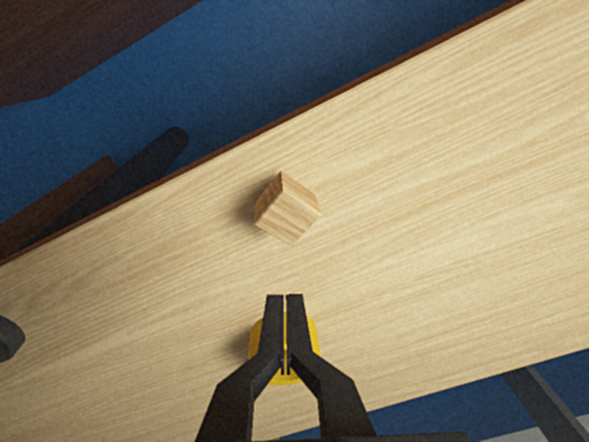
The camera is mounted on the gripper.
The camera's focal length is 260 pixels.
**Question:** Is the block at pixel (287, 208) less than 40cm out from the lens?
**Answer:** yes

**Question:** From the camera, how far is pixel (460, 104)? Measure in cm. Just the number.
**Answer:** 22.6

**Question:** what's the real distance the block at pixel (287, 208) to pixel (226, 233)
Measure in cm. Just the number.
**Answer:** 9.1

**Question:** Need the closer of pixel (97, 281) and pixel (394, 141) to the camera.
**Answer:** pixel (394, 141)

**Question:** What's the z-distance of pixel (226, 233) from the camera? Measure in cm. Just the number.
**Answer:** 27.8

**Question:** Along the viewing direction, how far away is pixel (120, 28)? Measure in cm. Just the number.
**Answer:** 66.9

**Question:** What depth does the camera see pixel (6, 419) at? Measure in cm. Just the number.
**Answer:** 44.6

